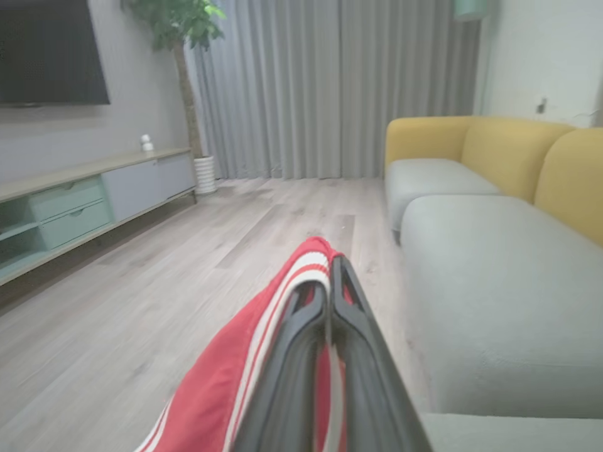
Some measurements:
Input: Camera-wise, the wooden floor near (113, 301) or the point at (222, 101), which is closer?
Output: the wooden floor near (113, 301)
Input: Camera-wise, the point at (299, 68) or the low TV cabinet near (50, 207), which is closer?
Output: the low TV cabinet near (50, 207)
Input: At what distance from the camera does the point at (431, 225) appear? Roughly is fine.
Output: ~113 centimeters
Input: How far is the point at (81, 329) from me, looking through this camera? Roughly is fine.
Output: ~127 centimeters
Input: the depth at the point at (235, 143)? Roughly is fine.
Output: ~385 centimeters
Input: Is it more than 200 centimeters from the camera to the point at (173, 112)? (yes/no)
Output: yes
